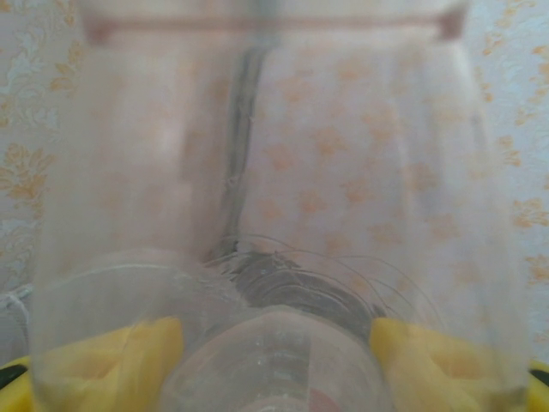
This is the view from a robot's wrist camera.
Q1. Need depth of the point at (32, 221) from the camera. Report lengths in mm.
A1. About 305 mm.

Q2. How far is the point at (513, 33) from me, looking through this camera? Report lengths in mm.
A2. About 354 mm.

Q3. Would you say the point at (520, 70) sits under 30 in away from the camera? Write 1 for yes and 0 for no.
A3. 1

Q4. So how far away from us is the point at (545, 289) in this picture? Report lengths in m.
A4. About 0.486 m.

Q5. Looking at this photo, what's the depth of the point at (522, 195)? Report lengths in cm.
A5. About 43.3 cm.

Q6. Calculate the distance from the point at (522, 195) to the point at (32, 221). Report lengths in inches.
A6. About 22.0 in.

